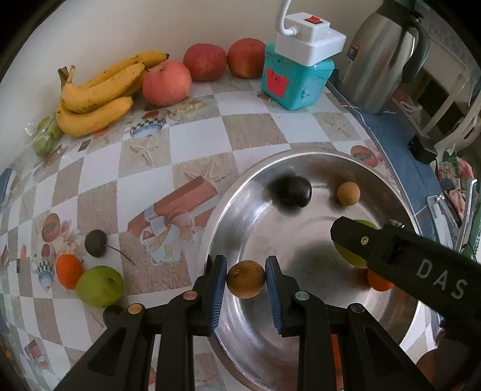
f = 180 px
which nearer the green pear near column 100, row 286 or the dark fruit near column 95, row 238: green pear
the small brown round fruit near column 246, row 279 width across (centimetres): 2.4
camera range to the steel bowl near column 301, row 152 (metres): 0.159
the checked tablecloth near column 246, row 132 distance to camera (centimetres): 20.3
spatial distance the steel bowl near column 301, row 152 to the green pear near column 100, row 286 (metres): 0.210
